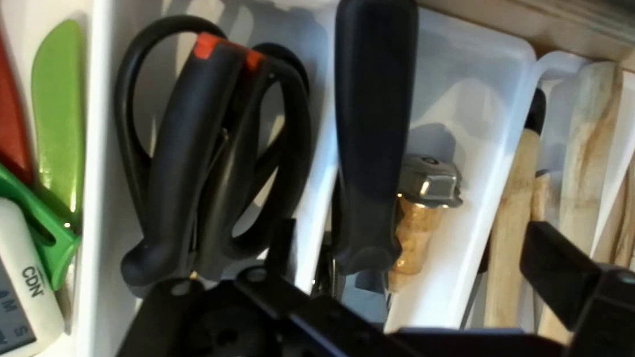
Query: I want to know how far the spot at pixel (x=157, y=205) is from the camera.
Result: 16 cm.
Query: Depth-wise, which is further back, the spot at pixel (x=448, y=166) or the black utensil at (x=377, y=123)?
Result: The spot at pixel (x=448, y=166).
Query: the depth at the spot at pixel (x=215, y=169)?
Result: 17 cm.
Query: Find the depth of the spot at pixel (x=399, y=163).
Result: 18 cm.
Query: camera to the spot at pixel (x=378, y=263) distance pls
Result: 20 cm.
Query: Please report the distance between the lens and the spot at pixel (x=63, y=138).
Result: 18 cm.
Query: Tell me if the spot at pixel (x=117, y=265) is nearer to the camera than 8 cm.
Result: Nope.
